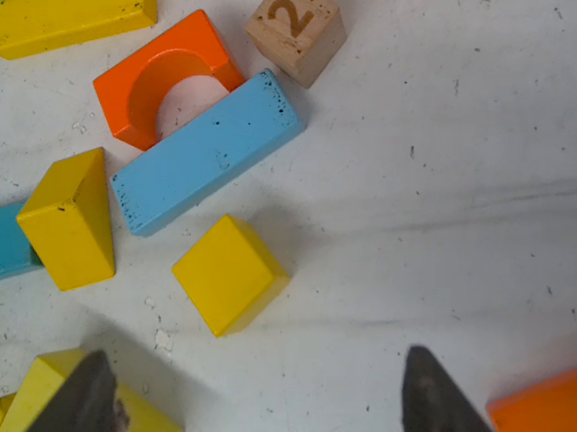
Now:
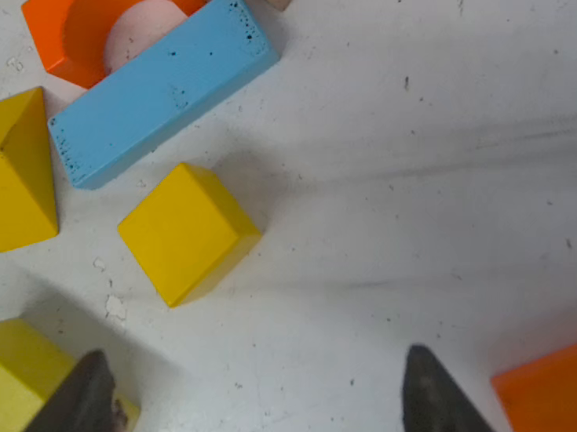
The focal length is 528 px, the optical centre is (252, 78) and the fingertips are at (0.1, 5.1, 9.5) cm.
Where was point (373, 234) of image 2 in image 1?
[385, 279]
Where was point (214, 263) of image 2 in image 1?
[252, 301]
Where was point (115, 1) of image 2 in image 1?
[167, 77]
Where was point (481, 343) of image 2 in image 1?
[477, 374]
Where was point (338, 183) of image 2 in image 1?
[355, 235]
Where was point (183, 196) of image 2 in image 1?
[227, 243]
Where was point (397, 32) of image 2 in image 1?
[404, 108]
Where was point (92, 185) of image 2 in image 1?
[145, 233]
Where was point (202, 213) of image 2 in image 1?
[244, 258]
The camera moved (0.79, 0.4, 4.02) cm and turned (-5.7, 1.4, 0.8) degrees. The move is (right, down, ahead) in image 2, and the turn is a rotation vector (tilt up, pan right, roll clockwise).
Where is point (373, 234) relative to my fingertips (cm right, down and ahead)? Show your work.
Match in image 1: (385, 279)
Lens distortion: small, but non-square pixels can throw off triangulation
Estimated depth ≈ 17.6 cm
Right of the camera ≈ 4.0 cm
Down from the camera ≈ 4.9 cm
Offset = (right, down, depth) − fingertips = (4.0, 4.9, 17.6) − (0.1, 5.1, 9.5) = (3.9, -0.2, 8.1) cm
Is that point where the fingertips would close? no
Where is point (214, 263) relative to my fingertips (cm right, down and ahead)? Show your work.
Match in image 1: (252, 301)
Lens distortion: small
Corrected for the turn = (252, 301) rotated by (5.7, -1.4, -0.8) degrees = (242, 242)
Parallax in x = 242 − 214 = 28 px
Pixels from centre = 242 − 252 = -10 px
Depth = (focal length × move right − pixels from centre × move ahead) ÷ parallax = (528 × 0.79 − (-10) × 4.02) ÷ 28 = (417.12 − (-40.2)) ÷ 28 = 457.32 ÷ 28 = 16.3 cm
Right of the camera ≈ -1.2 cm
Down from the camera ≈ 5.4 cm
Offset = (right, down, depth) − fingertips = (-1.2, 5.4, 16.3) − (0.1, 5.1, 9.5) = (-1.3, 0.3, 6.8) cm
Is that point where the fingertips would close? no
